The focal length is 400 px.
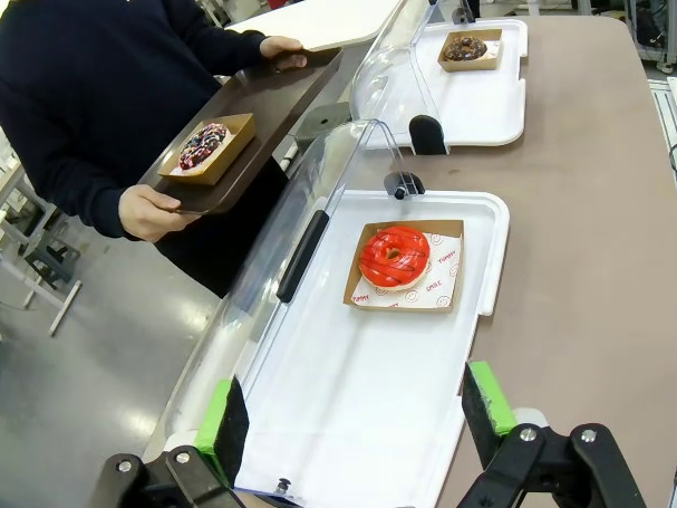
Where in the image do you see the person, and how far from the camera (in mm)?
(86, 83), 514 mm

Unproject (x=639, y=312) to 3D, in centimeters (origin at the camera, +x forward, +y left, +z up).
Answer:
(37.5, -35.1, -6.7)

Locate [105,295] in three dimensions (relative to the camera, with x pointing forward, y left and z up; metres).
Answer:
(2.406, 1.574, -0.277)

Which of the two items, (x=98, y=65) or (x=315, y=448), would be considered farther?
(x=98, y=65)

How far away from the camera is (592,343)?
38.3 cm

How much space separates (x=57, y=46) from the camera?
0.461 metres

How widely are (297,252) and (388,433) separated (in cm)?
22.7

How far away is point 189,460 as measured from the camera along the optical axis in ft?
0.284

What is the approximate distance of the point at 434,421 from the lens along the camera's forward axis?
0.402 meters

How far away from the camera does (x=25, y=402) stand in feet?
7.068

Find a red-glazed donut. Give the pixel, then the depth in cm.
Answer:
[392,257], 52.1 cm

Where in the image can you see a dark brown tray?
(261, 116)

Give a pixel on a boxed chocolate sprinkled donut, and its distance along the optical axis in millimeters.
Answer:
[204,145], 522 millimeters

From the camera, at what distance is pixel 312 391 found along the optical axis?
1.564 feet

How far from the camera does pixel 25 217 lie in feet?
10.200

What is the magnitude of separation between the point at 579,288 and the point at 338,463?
34.9 centimetres

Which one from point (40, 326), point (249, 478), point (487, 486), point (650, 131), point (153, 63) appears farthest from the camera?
point (40, 326)

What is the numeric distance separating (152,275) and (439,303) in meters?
2.239

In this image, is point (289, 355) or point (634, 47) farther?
point (634, 47)

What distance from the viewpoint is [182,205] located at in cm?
50.4

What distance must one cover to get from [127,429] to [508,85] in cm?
210.6
